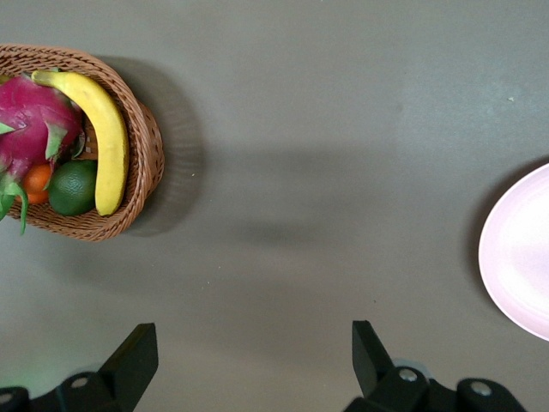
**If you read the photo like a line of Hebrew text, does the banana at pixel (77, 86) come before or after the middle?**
After.

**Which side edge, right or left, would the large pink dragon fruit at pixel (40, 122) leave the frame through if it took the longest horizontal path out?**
Right.

